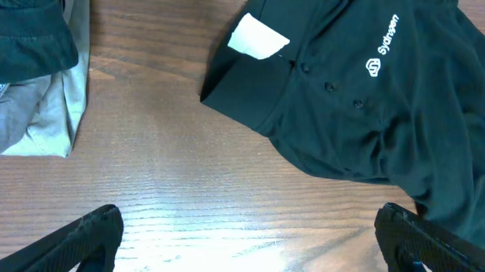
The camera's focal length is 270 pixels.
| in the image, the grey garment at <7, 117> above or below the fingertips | above |
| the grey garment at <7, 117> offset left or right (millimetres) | left by 180 |
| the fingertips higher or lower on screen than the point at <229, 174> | lower |
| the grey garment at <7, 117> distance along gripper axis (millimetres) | 109 |
